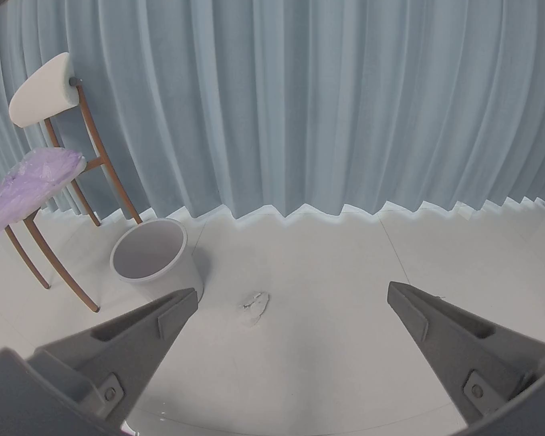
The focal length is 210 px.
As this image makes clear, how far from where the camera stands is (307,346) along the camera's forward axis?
0.503 meters

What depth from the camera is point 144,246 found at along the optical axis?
615 millimetres

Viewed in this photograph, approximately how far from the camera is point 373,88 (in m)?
0.509

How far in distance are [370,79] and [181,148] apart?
0.689 meters

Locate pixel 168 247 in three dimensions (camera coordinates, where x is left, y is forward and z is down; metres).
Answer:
(0.353, 0.678, 0.106)

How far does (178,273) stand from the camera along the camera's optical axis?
0.516m

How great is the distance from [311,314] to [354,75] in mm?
704

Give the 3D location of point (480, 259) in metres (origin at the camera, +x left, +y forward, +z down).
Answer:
(-0.761, 0.546, 0.187)

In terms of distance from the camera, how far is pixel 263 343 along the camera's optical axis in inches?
20.63

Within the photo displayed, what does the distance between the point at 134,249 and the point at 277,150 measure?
0.573 m

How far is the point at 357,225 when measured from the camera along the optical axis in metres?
0.794

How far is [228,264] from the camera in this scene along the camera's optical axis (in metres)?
0.738

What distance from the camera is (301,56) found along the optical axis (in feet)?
1.641

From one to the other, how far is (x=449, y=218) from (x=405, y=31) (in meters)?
0.772

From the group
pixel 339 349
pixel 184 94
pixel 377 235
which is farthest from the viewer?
pixel 377 235

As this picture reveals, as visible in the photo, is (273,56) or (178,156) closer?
(273,56)

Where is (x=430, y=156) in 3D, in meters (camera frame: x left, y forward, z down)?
(-0.585, 0.613, -0.214)

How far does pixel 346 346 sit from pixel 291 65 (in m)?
0.796

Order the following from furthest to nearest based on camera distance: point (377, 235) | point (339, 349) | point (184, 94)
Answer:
point (377, 235)
point (184, 94)
point (339, 349)

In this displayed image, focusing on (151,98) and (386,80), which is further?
(151,98)

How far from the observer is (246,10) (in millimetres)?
432

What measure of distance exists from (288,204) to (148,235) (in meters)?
0.529

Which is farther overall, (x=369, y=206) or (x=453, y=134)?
(x=369, y=206)
